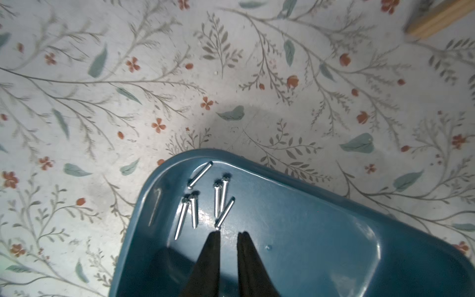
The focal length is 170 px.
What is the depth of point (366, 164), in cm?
17.2
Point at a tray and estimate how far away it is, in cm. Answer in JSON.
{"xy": [332, 249], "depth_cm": 17.7}
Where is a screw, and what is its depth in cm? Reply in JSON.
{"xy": [218, 186], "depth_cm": 17.1}
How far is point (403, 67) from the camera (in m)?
0.16
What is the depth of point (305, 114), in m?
0.17
